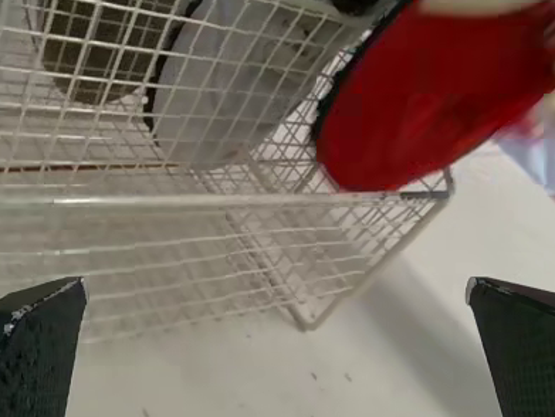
Estimate depth: point column 26, row 375. Use centimeters. Reply in plain English.
6.9 cm or so.
Give me the range from the camera to point column 166, row 26. Use centimeters. Reply in plain English.
20.0 cm, roughly.
If I'm looking through this camera, how far away is point column 510, row 343 (centimeters)? Reply in plain English.
Around 9.1 cm.
Need depth of point column 149, row 373 from the camera. Use centimeters. Reply in plain English.
Approximately 21.6 cm.
